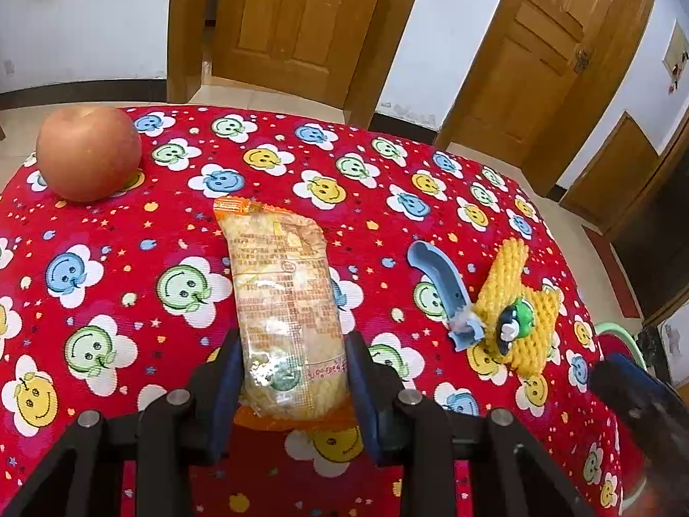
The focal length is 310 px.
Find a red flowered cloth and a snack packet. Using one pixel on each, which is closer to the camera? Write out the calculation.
Red flowered cloth: pixel (66, 310), depth ≈ 12.8 cm
Snack packet: pixel (295, 382), depth ≈ 10.0 cm
Depths: 10.0 < 12.8
Answer: snack packet
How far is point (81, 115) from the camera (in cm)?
14.6
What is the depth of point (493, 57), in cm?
98.4
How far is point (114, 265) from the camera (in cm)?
15.1
